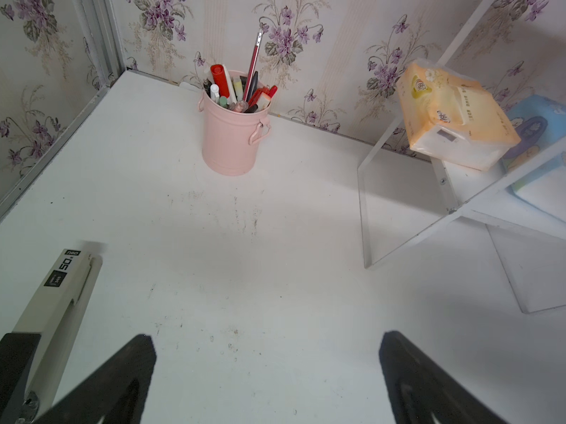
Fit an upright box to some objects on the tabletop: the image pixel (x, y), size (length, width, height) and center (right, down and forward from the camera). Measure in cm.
pink bucket: [232, 139]; [10.0, 3.6, 10.6]; [-7.5, -9.4, 35.5] cm

